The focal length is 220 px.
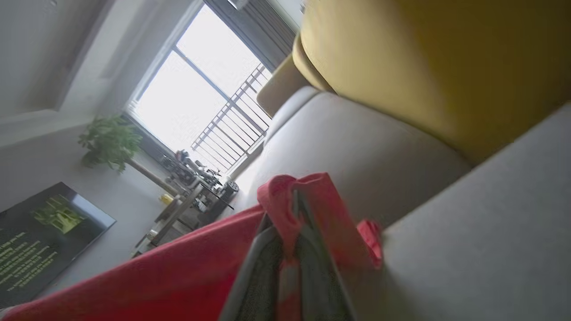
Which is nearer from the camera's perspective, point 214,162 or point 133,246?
point 133,246

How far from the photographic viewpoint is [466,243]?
0.476ft

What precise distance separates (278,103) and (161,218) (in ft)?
6.675

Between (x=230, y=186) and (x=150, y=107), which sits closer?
(x=230, y=186)

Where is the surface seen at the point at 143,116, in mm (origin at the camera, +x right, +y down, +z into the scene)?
(-2452, -1066, 3742)

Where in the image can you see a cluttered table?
[192,195]

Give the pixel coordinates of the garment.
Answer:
(178, 276)

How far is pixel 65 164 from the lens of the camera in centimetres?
258.5

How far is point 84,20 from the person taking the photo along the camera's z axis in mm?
2341

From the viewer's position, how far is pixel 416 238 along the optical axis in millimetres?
179

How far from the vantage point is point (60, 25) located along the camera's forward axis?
2168 millimetres

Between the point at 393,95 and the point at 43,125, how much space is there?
3915 mm

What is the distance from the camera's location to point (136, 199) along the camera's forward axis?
3043mm

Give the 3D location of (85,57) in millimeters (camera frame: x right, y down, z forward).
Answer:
(-2392, -1451, 2515)

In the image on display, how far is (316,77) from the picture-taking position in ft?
4.716

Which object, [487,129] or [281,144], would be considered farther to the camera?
[281,144]

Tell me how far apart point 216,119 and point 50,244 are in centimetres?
262.3

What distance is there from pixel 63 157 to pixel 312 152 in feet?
11.416

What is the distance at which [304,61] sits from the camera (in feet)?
4.595
